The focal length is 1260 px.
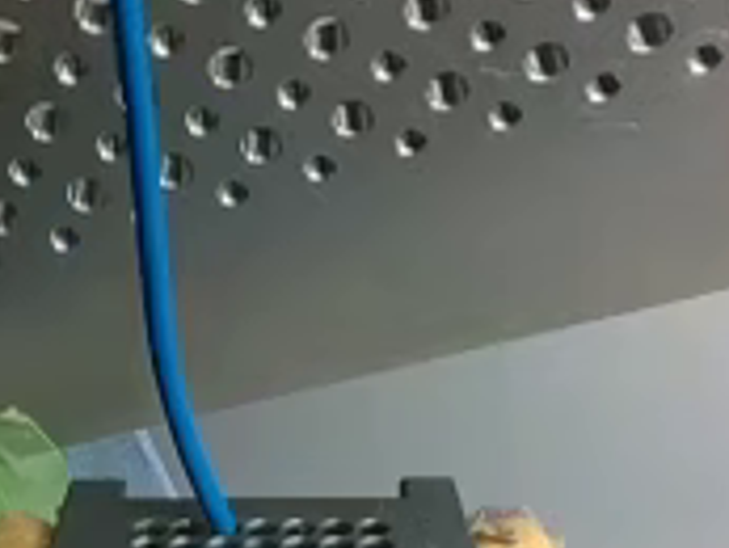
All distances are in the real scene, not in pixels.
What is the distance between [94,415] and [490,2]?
0.480 feet

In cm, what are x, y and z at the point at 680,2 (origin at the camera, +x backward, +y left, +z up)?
(-25.8, -6.1, 5.2)

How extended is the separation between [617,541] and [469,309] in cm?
12.9

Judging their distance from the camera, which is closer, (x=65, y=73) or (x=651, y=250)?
(x=65, y=73)

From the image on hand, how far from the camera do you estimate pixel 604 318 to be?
317mm

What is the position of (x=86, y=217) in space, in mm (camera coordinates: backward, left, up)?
(-278, 61, 13)

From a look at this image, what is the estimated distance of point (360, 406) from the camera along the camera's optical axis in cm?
34.7

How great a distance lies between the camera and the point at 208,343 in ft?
1.01

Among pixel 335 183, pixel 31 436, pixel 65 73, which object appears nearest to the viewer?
pixel 65 73

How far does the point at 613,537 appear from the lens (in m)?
0.40

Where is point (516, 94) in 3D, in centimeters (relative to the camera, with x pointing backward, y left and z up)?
(-26.8, -3.1, 3.6)

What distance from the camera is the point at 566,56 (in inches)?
10.40

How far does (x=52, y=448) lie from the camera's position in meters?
0.33

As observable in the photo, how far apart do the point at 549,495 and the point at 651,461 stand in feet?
0.10

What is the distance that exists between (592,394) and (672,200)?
0.08 meters

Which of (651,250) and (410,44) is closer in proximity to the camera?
(410,44)

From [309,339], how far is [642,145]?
0.09 metres

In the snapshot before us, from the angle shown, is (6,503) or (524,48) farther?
(6,503)

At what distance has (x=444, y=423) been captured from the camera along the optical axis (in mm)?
354

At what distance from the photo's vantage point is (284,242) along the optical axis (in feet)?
0.95

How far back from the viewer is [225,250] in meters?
0.29

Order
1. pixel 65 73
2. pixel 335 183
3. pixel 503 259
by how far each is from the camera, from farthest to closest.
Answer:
pixel 503 259
pixel 335 183
pixel 65 73
